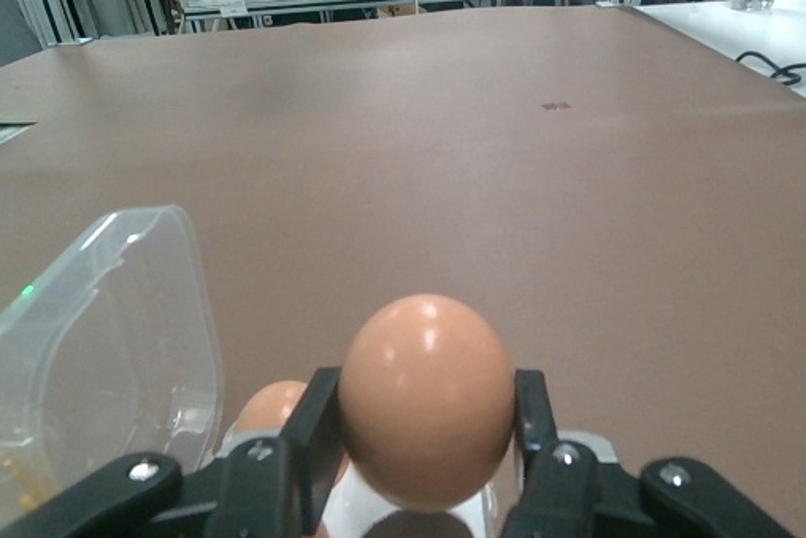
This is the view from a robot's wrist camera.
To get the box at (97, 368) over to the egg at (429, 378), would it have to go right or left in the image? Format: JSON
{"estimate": "right"}
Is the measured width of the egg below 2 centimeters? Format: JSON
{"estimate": false}
